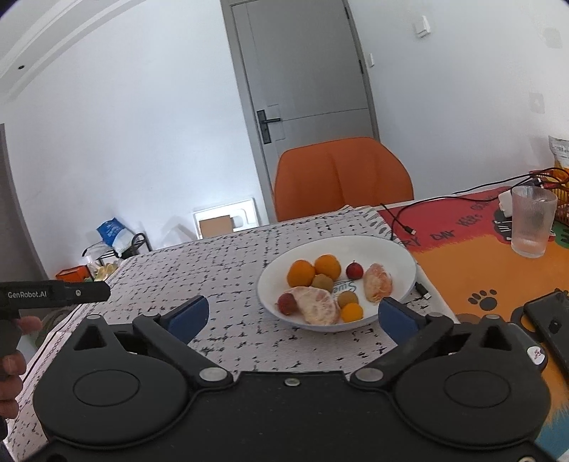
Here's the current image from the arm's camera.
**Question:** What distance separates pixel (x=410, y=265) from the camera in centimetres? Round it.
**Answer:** 31 centimetres

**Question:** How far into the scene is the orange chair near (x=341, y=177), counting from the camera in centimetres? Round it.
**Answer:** 91 centimetres

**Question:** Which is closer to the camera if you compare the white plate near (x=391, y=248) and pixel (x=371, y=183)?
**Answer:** the white plate near (x=391, y=248)

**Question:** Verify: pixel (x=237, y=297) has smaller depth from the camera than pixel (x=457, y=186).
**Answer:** yes

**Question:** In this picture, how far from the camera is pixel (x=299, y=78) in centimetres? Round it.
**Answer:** 158 centimetres

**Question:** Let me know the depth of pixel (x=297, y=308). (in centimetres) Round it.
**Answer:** 31 centimetres

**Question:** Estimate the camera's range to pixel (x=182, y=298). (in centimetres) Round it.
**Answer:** 41 centimetres

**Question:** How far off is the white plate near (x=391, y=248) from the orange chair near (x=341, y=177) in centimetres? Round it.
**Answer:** 59 centimetres

